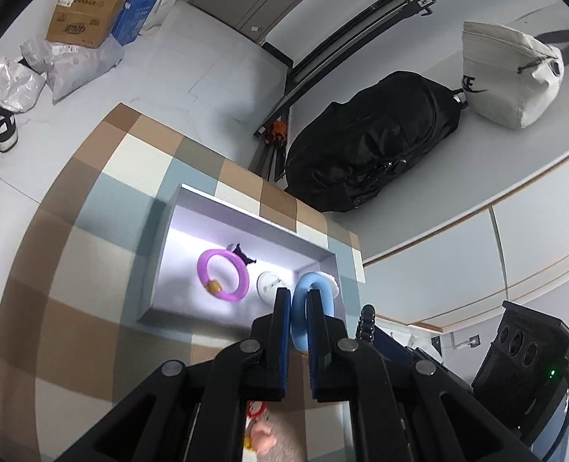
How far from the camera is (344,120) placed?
1.775 feet

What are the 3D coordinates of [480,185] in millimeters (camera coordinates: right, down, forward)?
(379, -91, 373)

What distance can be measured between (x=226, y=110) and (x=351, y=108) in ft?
2.524

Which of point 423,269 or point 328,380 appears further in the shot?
point 423,269

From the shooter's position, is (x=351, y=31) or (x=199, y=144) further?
(x=351, y=31)

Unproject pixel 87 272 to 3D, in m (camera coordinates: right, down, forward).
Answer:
(-0.154, 0.031, 0.149)

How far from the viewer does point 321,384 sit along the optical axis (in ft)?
0.213

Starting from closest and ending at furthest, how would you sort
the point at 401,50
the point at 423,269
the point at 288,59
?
the point at 423,269 → the point at 401,50 → the point at 288,59

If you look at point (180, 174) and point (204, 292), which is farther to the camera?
point (180, 174)

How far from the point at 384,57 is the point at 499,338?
111.4cm

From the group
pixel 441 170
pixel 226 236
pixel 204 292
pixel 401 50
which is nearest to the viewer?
pixel 204 292

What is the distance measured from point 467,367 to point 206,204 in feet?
6.546

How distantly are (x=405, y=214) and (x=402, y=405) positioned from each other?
1.664 ft

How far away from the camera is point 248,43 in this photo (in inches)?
67.97

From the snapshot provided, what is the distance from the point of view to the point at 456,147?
43.9cm

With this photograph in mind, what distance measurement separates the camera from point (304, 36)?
1790 mm

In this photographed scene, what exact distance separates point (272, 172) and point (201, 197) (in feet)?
3.007

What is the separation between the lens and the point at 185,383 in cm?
6.2

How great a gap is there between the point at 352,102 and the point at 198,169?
0.449 meters

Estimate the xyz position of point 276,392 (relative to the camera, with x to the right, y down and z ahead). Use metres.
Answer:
(-0.003, 0.047, 0.063)

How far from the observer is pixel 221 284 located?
23.1cm

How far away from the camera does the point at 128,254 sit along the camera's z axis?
0.598 ft

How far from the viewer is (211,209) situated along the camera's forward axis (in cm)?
20.4
